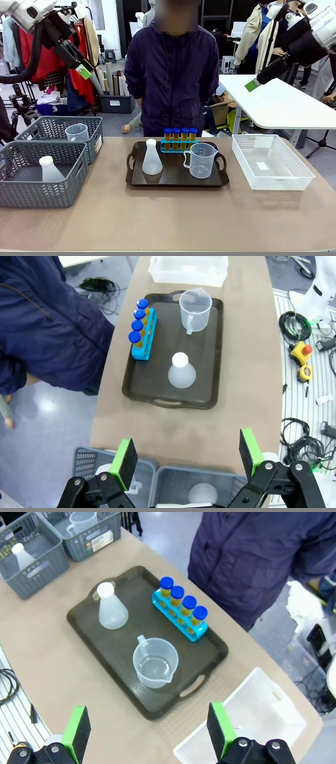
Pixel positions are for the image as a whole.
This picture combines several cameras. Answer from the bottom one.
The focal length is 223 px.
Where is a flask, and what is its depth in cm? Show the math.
Location: (111, 606)
Opposite edges: (99, 606), (123, 604)
Apparent size = sqrt((123 - 99)^2 + (606 - 604)^2) = 24 px
True size: about 6.2 cm
Depth = focal length * true size / apparent size = 223 * 6.2 / 24 = 57.6 cm
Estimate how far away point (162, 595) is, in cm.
57.8
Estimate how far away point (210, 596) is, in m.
0.73
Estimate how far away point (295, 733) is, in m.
0.44
